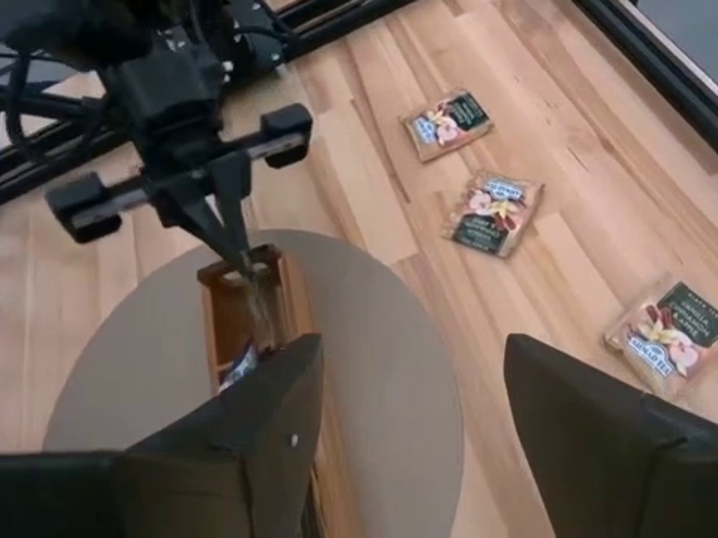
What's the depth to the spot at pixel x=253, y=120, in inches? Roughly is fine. ~22 in
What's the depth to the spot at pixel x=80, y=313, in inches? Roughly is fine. ~20 in
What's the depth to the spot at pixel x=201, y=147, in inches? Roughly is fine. ~13 in
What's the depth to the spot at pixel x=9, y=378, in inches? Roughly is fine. ~20 in
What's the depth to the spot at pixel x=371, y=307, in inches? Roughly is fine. ~16 in
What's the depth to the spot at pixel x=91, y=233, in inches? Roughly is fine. ~13 in
